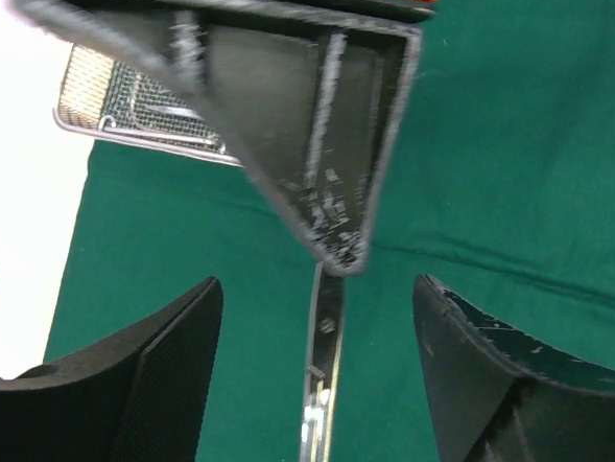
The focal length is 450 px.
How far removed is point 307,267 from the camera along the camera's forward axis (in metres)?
0.36

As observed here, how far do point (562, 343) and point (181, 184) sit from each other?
0.33m

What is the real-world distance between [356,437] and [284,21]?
0.30 m

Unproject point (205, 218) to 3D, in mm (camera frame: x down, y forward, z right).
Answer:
(-11, 403, -91)

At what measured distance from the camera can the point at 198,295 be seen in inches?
4.83

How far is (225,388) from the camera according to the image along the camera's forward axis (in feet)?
1.25

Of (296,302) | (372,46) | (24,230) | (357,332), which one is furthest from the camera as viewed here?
(24,230)

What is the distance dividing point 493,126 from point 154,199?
0.30 m

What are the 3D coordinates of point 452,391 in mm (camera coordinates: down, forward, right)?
(37, 104, 34)

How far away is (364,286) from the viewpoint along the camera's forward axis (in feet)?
1.11

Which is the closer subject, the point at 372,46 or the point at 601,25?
the point at 372,46

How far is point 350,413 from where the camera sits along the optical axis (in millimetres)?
335

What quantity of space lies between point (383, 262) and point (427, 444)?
13.0 centimetres

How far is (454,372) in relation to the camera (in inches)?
4.04

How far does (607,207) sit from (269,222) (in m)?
0.24

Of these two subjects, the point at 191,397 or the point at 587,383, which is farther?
the point at 191,397

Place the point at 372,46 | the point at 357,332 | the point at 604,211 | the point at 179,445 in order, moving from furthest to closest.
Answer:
the point at 357,332, the point at 604,211, the point at 372,46, the point at 179,445

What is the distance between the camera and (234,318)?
0.38m

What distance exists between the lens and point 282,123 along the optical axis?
0.435 feet

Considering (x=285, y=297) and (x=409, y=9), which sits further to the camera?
(x=285, y=297)

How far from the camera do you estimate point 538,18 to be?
306 mm

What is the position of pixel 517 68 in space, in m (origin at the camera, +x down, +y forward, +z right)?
(-0.114, 0.309, 0.147)

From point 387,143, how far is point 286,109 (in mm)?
32
